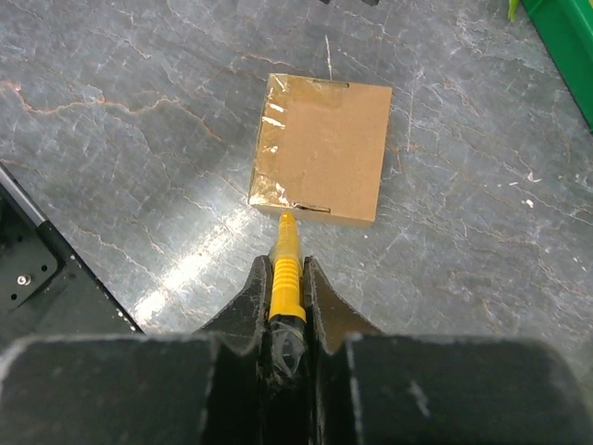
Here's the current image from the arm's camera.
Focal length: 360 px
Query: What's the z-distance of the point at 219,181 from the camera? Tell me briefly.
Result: Its depth is about 35.7 centimetres.
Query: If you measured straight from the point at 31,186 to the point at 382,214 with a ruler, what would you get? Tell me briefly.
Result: Roughly 35.6 centimetres.
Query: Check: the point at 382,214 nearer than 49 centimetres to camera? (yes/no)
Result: Yes
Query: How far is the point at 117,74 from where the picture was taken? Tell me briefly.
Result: I'd estimate 37.6 centimetres.
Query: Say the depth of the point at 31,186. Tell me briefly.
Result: It's roughly 37.0 centimetres from the lens.
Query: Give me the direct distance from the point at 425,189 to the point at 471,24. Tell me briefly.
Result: 17.3 centimetres
